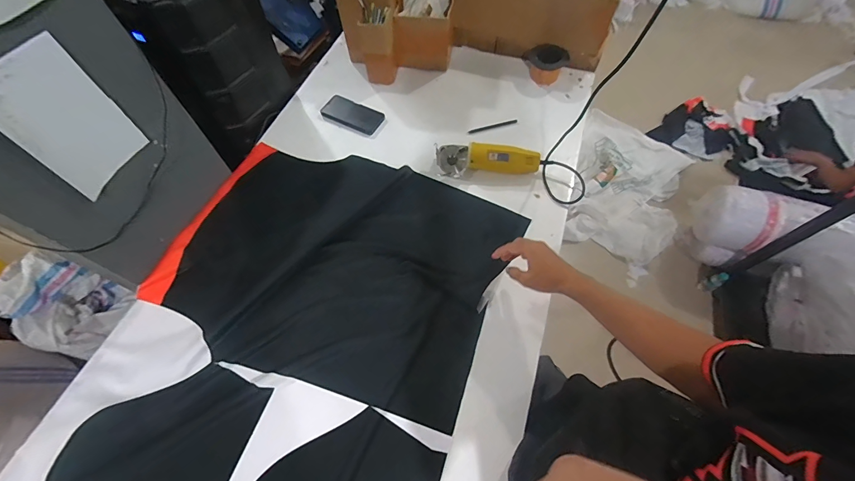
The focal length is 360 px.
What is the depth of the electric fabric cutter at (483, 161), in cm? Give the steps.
Edges: (435, 161), (541, 156)
Actual size across the line of sight: about 25.4 cm
Size in the image = sqrt((541 - 435)^2 + (161 - 156)^2) = 106 px
Distance from the camera = focal length * actual size / size in the image = 360 * 25.4 / 106 = 86.3 cm
